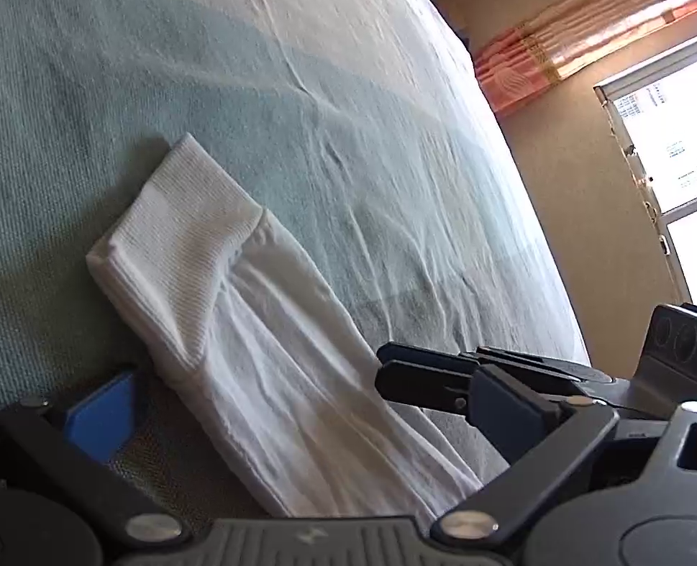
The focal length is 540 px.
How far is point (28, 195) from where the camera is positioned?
130 mm

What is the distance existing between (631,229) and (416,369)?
2.41 metres

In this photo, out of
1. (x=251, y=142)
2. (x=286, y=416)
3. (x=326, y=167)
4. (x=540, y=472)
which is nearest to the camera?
(x=540, y=472)

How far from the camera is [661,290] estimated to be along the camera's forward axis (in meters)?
2.23

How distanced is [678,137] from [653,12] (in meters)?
0.62

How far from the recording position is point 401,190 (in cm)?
39.0

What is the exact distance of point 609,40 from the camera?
2.03m

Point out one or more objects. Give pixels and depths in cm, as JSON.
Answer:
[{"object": "white sleeve", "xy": [260, 334], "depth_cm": 18.8}]

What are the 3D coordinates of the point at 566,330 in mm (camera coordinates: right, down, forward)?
(440, 100, 1018)

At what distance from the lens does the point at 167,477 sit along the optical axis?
14.0 centimetres

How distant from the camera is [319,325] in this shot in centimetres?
22.7

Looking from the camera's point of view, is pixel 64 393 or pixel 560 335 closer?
pixel 64 393

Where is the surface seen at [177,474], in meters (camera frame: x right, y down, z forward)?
(-0.049, 0.056, 0.144)

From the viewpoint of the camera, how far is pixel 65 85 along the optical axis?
0.15m

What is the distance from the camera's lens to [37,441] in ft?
0.24

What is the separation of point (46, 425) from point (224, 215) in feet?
0.40

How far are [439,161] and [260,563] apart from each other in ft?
1.67

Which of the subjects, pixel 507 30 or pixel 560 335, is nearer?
pixel 560 335
